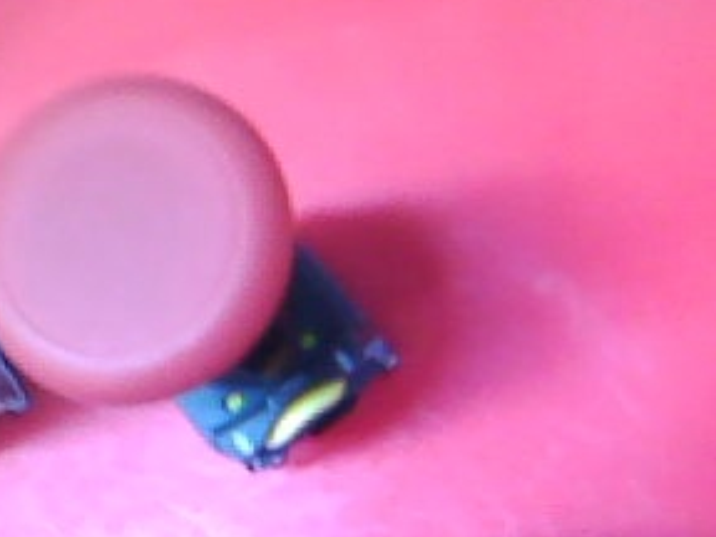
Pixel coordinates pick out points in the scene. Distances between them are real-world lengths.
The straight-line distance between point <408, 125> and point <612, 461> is 7 centimetres.
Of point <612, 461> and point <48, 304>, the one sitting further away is point <612, 461>.
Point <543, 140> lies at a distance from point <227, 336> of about 10 centimetres.
